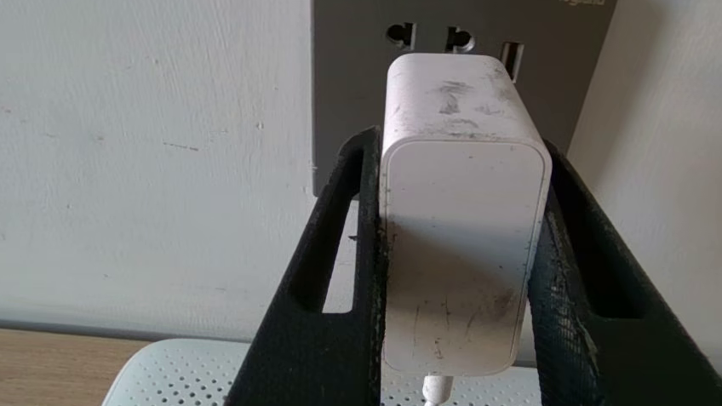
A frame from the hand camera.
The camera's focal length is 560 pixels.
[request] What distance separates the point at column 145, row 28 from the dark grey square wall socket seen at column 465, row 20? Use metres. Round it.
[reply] Approximately 0.10 metres
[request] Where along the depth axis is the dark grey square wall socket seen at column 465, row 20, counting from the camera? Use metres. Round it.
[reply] Approximately 0.16 metres
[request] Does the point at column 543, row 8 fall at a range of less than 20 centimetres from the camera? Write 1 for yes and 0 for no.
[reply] 1
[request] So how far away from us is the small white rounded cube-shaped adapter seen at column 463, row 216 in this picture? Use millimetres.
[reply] Approximately 97 millimetres
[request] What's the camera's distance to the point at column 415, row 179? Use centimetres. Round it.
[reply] Approximately 9 centimetres
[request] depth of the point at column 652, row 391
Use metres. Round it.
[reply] Approximately 0.07 metres
